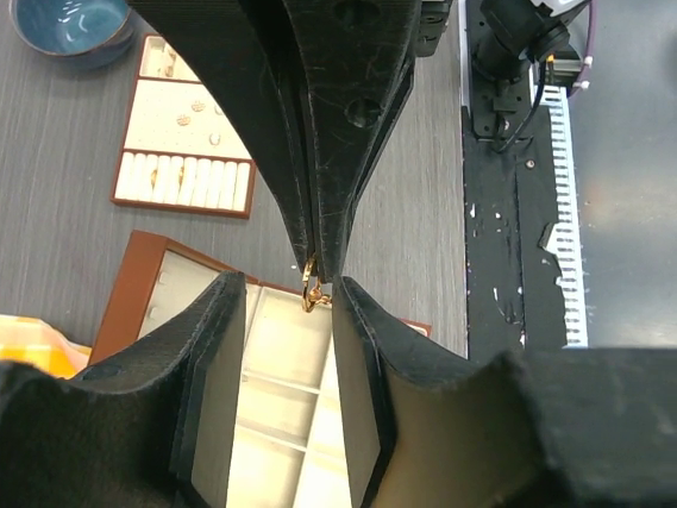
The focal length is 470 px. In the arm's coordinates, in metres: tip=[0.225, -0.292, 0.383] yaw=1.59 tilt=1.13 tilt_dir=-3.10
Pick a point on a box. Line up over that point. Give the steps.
Box: pixel (289, 463)
Going straight down, the gripper lands at: (305, 327)
Offset right in the image ≈ -0.017 m
Offset up in the image ≈ -0.134 m
Image right, in the arm's axes = (cos(yaw), sin(yaw)) = (cos(1.59), sin(1.59)) = (-0.019, 1.000)
Image up, in the arm's axes = (-sin(yaw), cos(yaw)) = (-1.000, -0.019)
Move = offset right × image right + offset up × image up = -0.017 × (-0.019, 1.000) + (-0.134) × (-1.000, -0.019) = (0.134, -0.014) m
Goal = tip + move = (0.225, -0.292) + (0.134, -0.014) = (0.359, -0.306) m
Length of the move = √(0.134² + (-0.014)²) = 0.135 m
Lined up already (within 0.02 m)? 0.135 ≥ 0.02, so no
